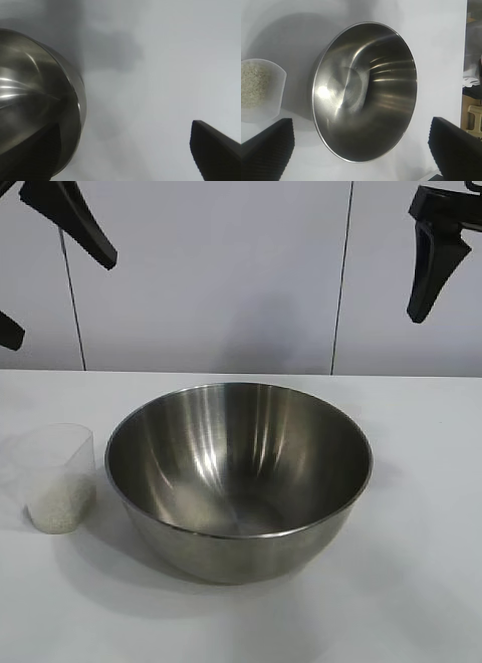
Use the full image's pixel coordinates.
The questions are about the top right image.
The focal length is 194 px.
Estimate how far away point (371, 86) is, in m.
0.38
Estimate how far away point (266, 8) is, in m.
0.29
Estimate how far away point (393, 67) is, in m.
0.35
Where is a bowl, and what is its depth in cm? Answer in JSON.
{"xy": [365, 91], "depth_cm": 38.4}
